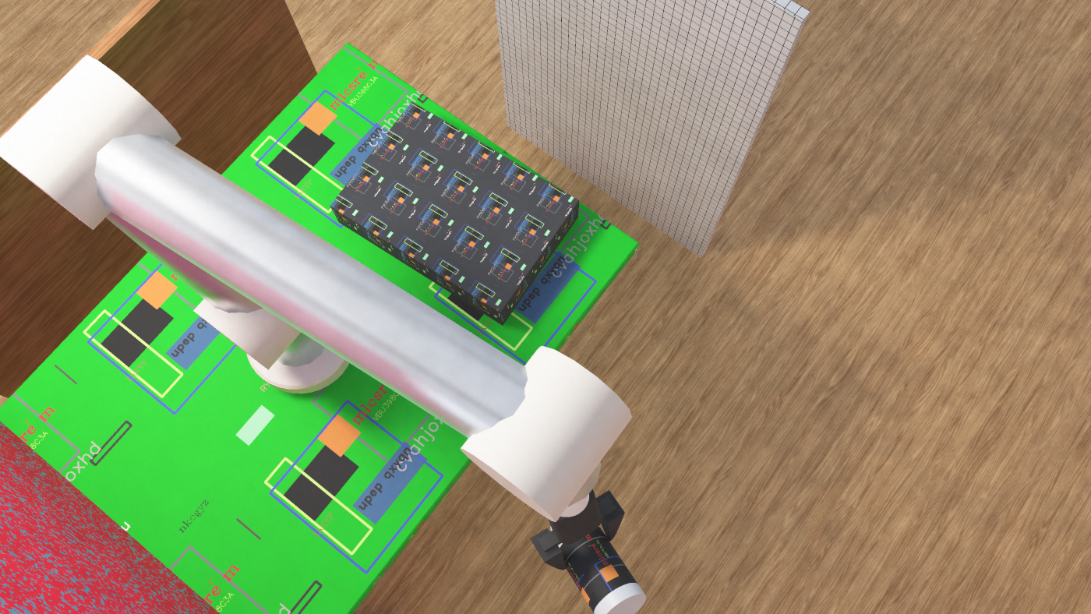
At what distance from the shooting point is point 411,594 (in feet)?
6.275

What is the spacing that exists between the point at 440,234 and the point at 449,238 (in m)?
0.013

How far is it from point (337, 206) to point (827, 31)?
5.101 feet

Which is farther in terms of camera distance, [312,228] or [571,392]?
[312,228]

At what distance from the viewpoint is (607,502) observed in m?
1.006

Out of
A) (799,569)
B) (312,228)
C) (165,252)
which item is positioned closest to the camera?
(165,252)

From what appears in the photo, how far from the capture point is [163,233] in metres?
0.823

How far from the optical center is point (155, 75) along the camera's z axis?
1.335 meters

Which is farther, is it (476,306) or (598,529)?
(476,306)

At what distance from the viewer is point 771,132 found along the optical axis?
2.234 metres

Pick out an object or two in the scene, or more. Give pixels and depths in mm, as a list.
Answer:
- bottle (601, 575): 1013 mm

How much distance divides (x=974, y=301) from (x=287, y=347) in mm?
1613

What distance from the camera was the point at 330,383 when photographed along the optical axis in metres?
1.243

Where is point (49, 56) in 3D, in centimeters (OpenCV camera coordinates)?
(-124.8, -63.1, 231.6)

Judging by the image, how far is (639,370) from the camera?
2.055m

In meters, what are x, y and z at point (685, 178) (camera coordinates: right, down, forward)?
(0.283, -0.261, 1.864)

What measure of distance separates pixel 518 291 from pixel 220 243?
498 mm

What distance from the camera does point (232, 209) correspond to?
2.682 feet
